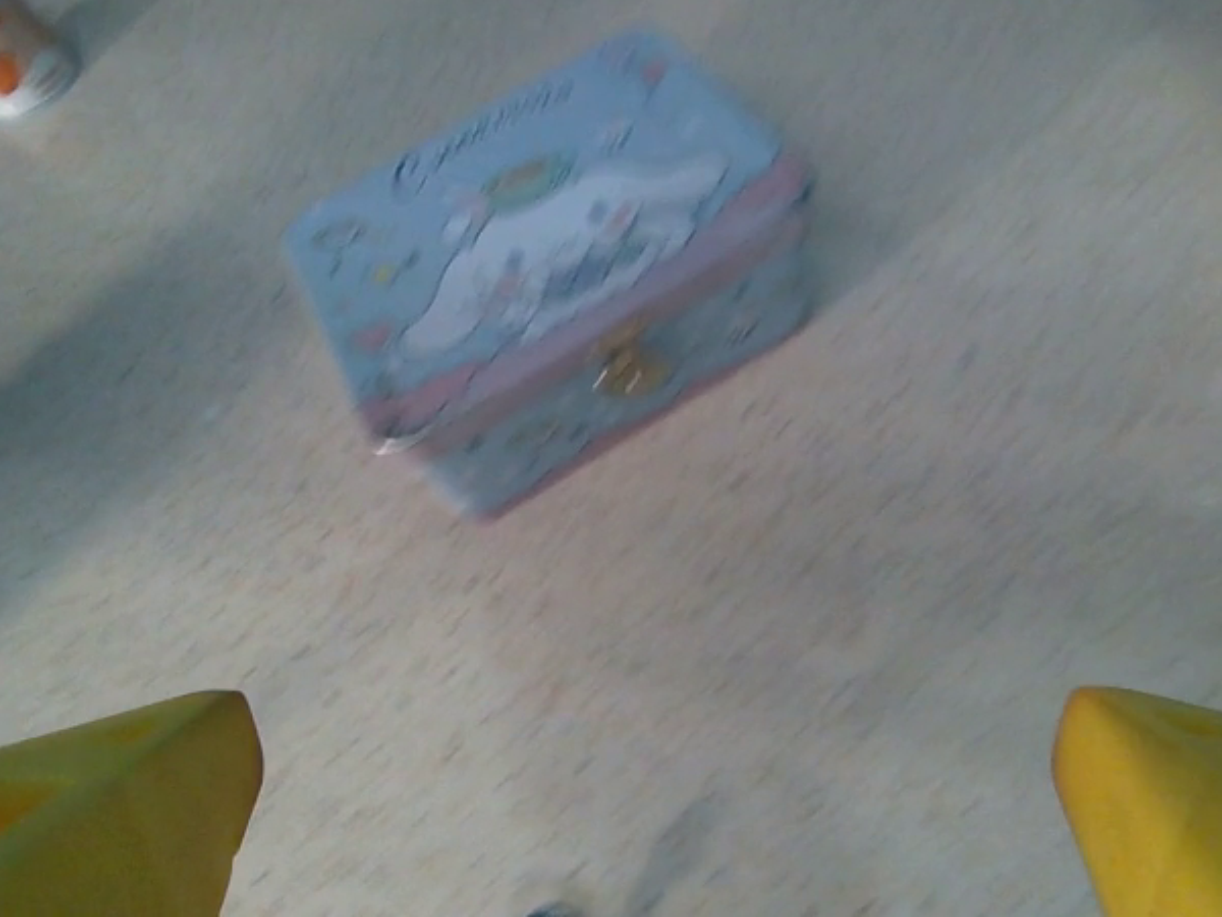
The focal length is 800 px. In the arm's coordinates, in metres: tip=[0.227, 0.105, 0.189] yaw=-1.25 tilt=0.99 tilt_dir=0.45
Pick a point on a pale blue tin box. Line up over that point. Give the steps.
Pale blue tin box: pixel (550, 267)
Going straight down, the gripper lands at: (764, 829)
Gap right in the image ≈ -0.054 m
Gap up in the image ≈ 0.171 m
Image right, in the arm's axes = (cos(yaw), sin(yaw)) = (cos(-1.25), sin(-1.25)) = (0.315, -0.949)
Image up, in the arm's axes = (-sin(yaw), cos(yaw)) = (0.949, 0.315)
Move = gap right × image right + gap up × image up = -0.054 × (0.315, -0.949) + 0.171 × (0.949, 0.315) = (0.145, 0.105) m
New position = tip + move = (0.227, 0.105) + (0.145, 0.105) = (0.372, 0.210) m
Length of the move = √(0.145² + 0.105²) = 0.179 m
Lined up to begin with (within 0.02 m)? 0.179 ≥ 0.02, so no
